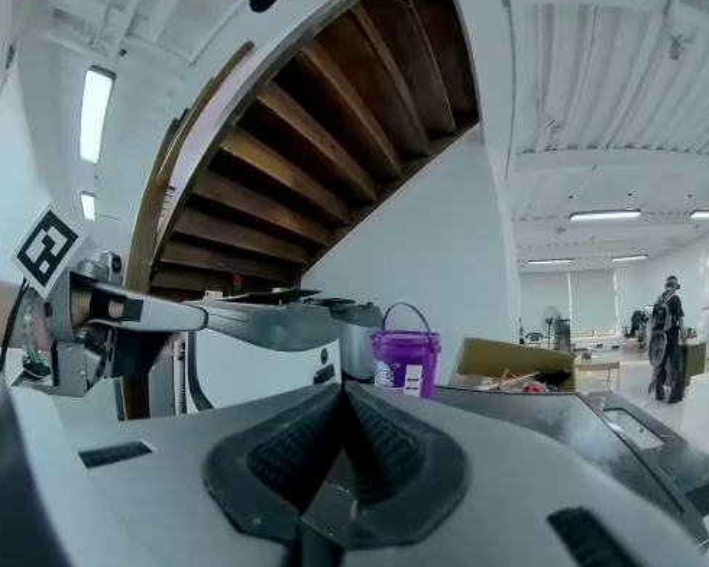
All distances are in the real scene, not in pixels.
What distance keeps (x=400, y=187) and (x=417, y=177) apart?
0.16m

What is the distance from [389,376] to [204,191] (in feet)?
3.98

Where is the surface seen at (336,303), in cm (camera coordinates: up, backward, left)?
(-11.7, -128.9, 10.7)

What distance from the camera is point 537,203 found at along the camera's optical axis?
250.7 cm

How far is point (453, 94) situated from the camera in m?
1.18

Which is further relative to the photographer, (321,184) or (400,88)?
(321,184)

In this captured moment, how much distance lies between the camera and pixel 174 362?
1.736 feet

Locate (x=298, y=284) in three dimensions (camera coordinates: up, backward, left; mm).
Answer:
(-8, -2058, 536)

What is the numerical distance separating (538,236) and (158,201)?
5243mm

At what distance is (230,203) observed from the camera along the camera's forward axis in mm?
1099

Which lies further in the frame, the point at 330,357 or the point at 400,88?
the point at 400,88

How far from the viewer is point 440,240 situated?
1511 millimetres

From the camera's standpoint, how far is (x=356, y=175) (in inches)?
56.07

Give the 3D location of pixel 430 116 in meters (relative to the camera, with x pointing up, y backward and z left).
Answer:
(1.180, -1.266, -0.543)

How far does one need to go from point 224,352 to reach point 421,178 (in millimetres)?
1711

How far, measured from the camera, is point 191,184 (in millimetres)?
857

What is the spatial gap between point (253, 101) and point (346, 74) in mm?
516

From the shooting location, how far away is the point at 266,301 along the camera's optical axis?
671mm

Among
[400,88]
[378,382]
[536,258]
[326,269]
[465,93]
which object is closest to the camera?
[378,382]

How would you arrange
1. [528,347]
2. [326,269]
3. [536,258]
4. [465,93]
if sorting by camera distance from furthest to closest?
[536,258]
[326,269]
[465,93]
[528,347]

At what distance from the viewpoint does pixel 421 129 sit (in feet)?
4.25

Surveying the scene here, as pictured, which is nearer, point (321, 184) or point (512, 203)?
point (321, 184)

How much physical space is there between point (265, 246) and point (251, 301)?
1059 millimetres
